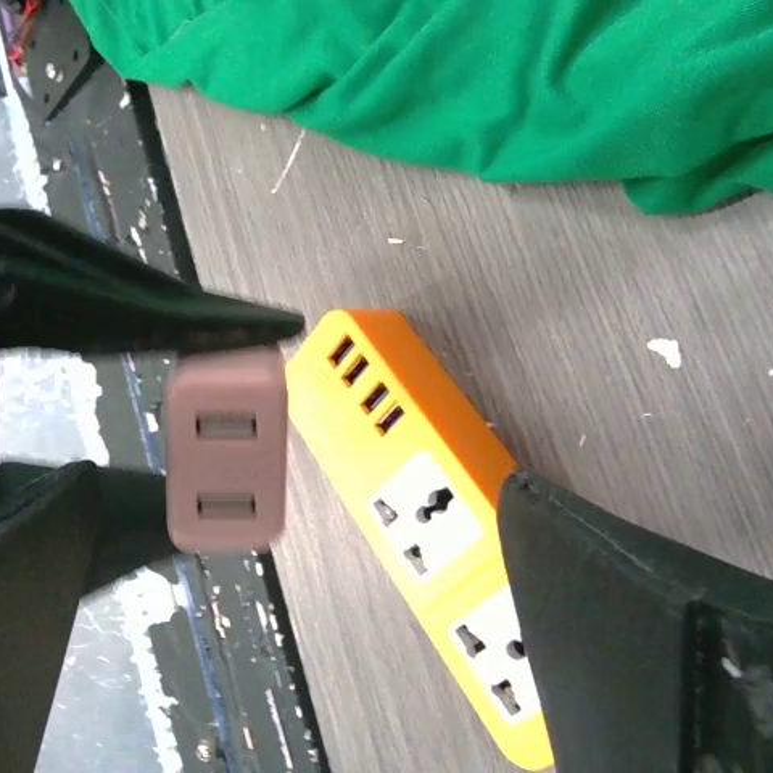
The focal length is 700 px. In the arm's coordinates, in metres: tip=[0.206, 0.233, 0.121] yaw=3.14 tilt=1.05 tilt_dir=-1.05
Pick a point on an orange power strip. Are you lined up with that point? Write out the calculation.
Orange power strip: pixel (417, 462)
Going straight down, the gripper lands at: (293, 479)
Error right in the image ≈ -0.022 m (measured parallel to the ground, though from here the point appears right of the landing spot)
Error up in the image ≈ -0.007 m (measured parallel to the ground, though from here the point appears above the landing spot)
Image right, in the arm's axes = (cos(yaw), sin(yaw)) = (cos(3.14), sin(3.14)) = (-1.000, 0.002)
Image up, in the arm's axes = (-sin(yaw), cos(yaw)) = (-0.002, -1.000)
Move = error right × image right + error up × image up = -0.022 × (-1.000, 0.002) + (-0.007) × (-0.002, -1.000) = (0.022, 0.007) m
Target = tip + move = (0.206, 0.233) + (0.022, 0.007) = (0.228, 0.240) m
Length of the move = √(0.022² + 0.007²) = 0.023 m
Lined up (within 0.02 m)? 0.023 ≥ 0.02, so no
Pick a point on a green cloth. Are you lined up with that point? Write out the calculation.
Green cloth: pixel (706, 100)
Going straight down, the gripper lands at: (293, 479)
Error right in the image ≈ 0.066 m
Error up in the image ≈ 0.082 m
Image right, in the arm's axes = (cos(yaw), sin(yaw)) = (cos(3.14), sin(3.14)) = (-1.000, 0.002)
Image up, in the arm's axes = (-sin(yaw), cos(yaw)) = (-0.002, -1.000)
Move = error right × image right + error up × image up = 0.066 × (-1.000, 0.002) + 0.082 × (-0.002, -1.000) = (-0.066, -0.082) m
Target = tip + move = (0.206, 0.233) + (-0.066, -0.082) = (0.140, 0.151) m
Length of the move = √((-0.066)² + (-0.082)²) = 0.105 m
Lined up (within 0.02 m)? 0.105 ≥ 0.02, so no
